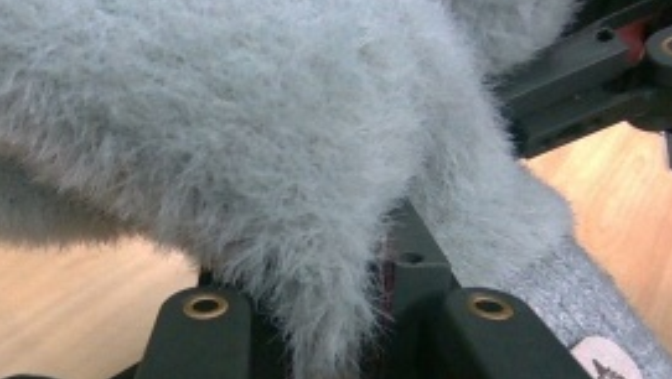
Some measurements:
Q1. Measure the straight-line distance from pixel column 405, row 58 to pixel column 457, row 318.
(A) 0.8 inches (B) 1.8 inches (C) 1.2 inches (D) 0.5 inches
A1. B

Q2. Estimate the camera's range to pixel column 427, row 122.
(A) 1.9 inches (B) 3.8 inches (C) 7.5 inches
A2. B

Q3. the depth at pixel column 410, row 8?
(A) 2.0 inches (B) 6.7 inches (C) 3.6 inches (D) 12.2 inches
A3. C

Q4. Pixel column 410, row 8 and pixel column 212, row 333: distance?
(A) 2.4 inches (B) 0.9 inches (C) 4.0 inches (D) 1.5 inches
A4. A

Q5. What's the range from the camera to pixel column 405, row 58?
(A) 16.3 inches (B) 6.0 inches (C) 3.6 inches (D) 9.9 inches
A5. C

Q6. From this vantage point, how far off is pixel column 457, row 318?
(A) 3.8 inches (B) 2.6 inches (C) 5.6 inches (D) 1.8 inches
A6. B

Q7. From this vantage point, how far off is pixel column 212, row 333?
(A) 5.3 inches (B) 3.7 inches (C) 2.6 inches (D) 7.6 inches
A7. C

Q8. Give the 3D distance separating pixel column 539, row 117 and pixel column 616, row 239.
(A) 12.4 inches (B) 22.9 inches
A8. A

